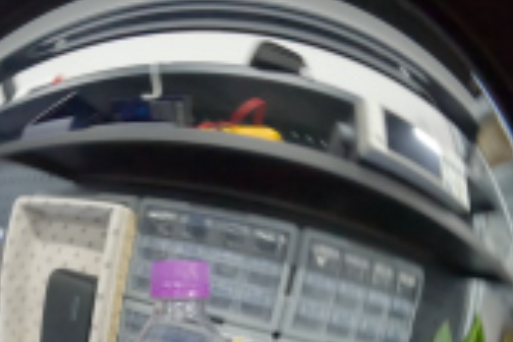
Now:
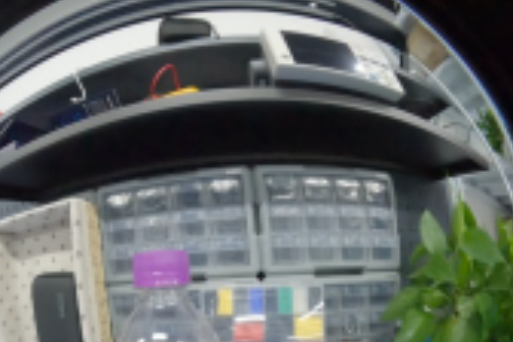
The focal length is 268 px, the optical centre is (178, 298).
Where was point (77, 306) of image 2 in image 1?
[92, 316]
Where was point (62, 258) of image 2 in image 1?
[87, 256]
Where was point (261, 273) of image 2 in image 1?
[276, 332]
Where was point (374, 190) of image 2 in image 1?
[405, 283]
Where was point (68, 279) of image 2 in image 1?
[90, 285]
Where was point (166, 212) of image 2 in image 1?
[205, 245]
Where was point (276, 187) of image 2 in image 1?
[318, 255]
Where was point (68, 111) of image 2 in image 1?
[133, 103]
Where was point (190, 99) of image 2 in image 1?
[269, 147]
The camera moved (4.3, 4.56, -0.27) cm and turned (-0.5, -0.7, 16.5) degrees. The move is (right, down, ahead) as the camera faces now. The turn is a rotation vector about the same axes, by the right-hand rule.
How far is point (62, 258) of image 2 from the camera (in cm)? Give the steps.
Match in image 1: (87, 256)
Lens distortion: too large to triangulate
Depth ≈ 48.0 cm
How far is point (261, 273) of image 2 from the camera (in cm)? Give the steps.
Match in image 1: (276, 332)
Lens distortion: too large to triangulate
Depth ≈ 42.9 cm
